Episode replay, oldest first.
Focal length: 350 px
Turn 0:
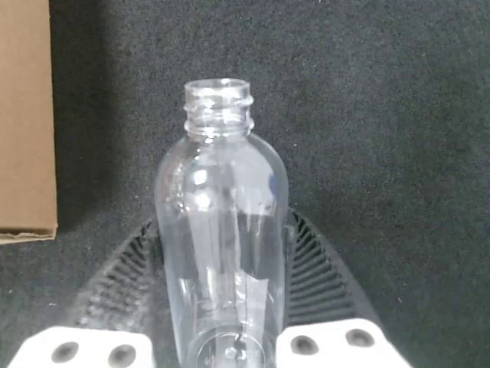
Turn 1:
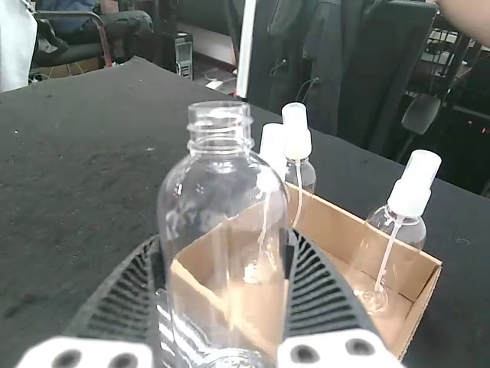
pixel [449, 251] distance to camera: 0.34 m
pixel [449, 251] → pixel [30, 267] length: 0.39 m
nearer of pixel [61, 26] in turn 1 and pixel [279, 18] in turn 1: pixel [279, 18] in turn 1
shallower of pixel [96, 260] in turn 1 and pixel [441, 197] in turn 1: pixel [96, 260] in turn 1
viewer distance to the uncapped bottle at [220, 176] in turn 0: 0.11 m
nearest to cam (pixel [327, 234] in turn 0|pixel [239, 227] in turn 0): pixel [239, 227] in turn 0
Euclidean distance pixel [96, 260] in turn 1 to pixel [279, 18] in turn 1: 0.48 m
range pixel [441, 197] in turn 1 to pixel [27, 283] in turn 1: 0.43 m
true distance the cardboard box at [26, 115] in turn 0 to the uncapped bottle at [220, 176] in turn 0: 0.09 m
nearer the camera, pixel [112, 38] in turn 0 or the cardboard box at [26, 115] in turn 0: the cardboard box at [26, 115] in turn 0
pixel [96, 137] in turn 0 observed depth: 0.17 m
